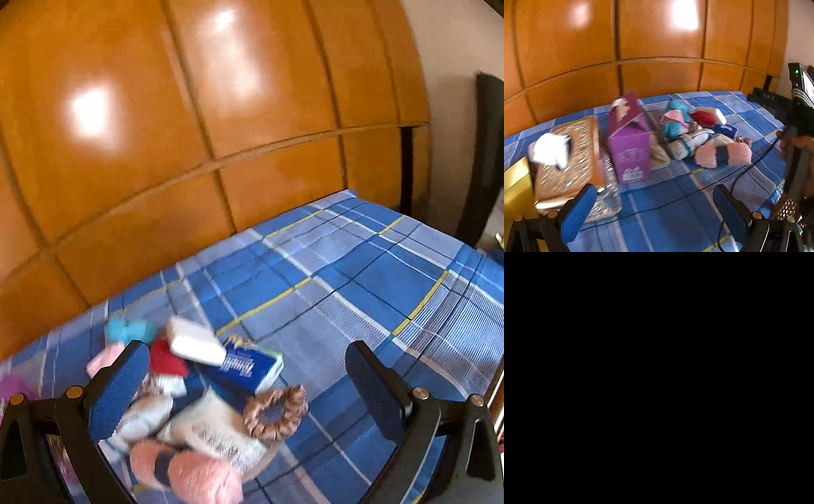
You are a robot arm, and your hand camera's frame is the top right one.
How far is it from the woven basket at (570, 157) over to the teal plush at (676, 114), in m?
0.278
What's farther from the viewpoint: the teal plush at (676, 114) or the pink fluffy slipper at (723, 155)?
teal plush
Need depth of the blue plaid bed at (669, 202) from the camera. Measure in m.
0.223
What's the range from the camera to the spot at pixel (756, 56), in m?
0.696
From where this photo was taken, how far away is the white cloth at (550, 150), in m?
0.148
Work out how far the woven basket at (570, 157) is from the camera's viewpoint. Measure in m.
0.167
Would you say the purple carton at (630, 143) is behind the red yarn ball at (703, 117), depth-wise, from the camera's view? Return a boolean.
False
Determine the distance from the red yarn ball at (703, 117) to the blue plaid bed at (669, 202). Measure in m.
0.232
